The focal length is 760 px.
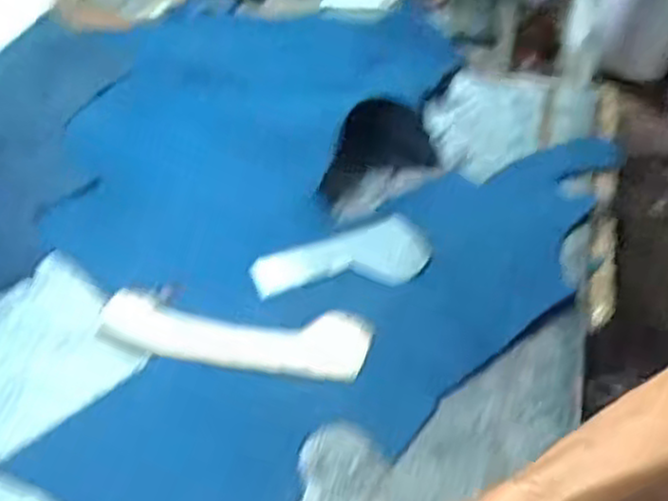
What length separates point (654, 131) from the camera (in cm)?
229.1

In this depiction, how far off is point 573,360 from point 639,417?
0.237 m

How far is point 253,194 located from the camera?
0.715 m

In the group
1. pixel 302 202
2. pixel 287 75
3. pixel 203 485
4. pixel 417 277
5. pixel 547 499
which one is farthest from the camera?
pixel 287 75

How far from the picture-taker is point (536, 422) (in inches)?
21.17

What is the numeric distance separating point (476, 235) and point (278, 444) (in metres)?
0.245

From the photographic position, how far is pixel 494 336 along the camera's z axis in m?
0.584

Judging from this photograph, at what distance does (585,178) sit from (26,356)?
50.4 cm

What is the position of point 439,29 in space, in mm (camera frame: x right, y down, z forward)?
(132, -275, 946)

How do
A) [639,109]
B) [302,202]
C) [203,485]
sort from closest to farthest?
1. [203,485]
2. [302,202]
3. [639,109]

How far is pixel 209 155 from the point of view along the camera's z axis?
2.438 feet

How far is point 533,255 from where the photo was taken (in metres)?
0.637

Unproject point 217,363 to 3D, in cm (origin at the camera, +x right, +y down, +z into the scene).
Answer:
(-8.7, 8.5, 57.0)

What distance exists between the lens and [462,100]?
77.7 cm

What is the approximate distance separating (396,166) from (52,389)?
13.93 inches

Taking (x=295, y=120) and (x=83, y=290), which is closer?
(x=83, y=290)

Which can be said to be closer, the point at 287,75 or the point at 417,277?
the point at 417,277

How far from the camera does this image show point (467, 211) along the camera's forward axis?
67.0 cm

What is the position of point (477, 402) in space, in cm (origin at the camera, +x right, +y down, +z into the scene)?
(10.3, 10.9, 53.9)

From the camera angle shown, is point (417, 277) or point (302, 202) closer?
point (417, 277)

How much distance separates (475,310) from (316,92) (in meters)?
0.312

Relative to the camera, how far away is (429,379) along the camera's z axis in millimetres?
567

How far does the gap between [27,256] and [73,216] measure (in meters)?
0.054
